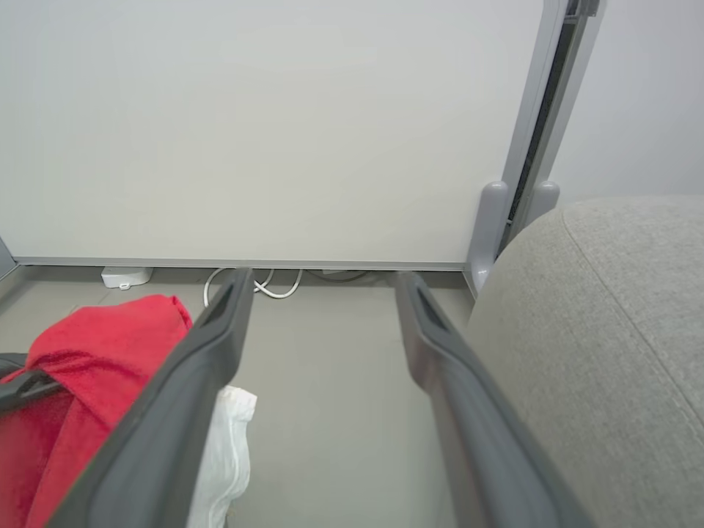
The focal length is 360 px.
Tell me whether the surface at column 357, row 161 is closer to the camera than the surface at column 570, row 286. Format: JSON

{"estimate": false}

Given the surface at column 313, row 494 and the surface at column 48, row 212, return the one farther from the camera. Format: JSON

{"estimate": "surface at column 48, row 212"}

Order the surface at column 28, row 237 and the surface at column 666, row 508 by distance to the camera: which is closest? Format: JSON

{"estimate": "surface at column 666, row 508"}

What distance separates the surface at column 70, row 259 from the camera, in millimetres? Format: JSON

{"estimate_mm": 687}

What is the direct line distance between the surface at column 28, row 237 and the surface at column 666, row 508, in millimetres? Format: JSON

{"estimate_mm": 939}

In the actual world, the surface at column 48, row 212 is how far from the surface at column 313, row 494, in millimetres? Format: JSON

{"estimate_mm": 670}

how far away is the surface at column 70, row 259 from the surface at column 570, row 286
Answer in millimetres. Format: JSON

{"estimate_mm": 844}

